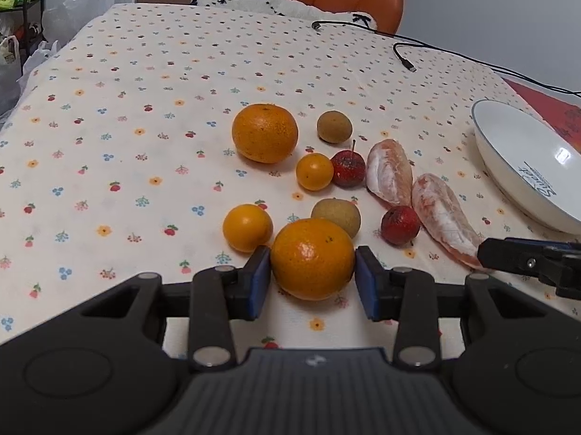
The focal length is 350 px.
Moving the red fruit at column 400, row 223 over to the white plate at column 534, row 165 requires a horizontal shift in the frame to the right.
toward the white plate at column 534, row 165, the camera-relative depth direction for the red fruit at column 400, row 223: farther
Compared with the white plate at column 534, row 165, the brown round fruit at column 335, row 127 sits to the left in the photo.
